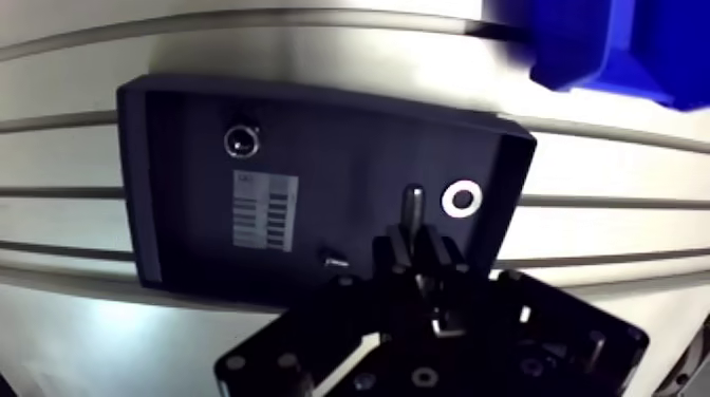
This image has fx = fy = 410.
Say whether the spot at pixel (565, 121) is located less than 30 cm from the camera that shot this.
yes

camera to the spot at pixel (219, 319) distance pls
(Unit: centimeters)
26.2 cm

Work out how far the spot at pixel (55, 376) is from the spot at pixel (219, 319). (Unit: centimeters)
23.7 cm

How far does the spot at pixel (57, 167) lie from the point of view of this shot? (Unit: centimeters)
22.0 cm

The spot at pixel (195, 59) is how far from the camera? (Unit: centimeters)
19.4 cm

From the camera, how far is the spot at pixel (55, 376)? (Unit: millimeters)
313 mm

